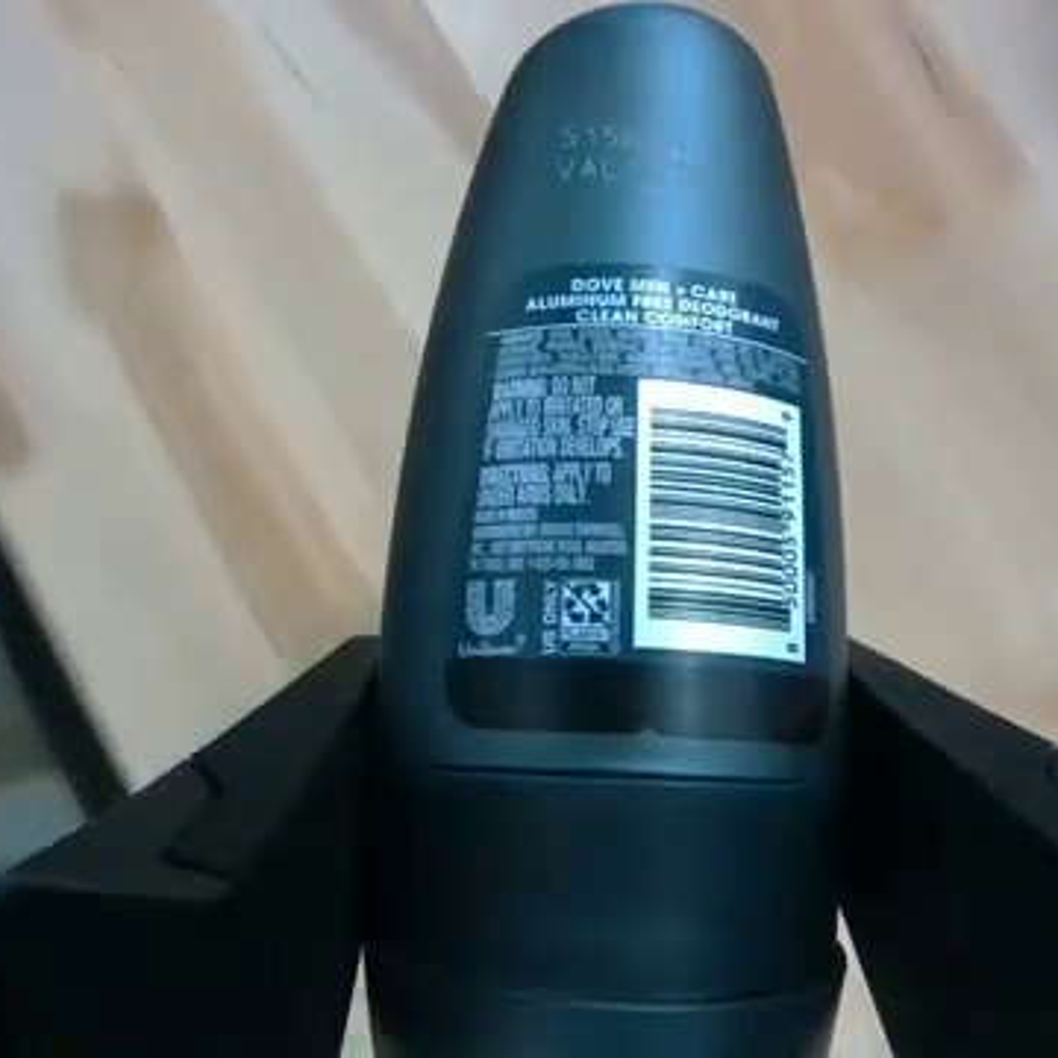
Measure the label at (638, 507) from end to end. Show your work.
Physical size ≈ 3.2 cm
Endpoints: (636, 654), (643, 269)
Size in pixels = √((643 − 636)² + (654 − 269)²) = 385 px
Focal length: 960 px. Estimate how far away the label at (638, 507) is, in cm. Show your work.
Depth = focal length × physical size ÷ size in pixels = 960 × 3.2 ÷ 385 = 8.0 cm
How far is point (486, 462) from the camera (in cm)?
7.9
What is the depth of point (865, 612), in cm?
20.9
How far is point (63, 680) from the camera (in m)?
0.28
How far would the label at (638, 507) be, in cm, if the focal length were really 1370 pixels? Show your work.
Depth = focal length × physical size ÷ size in pixels = 1370 × 3.2 ÷ 385 = 11.4 cm
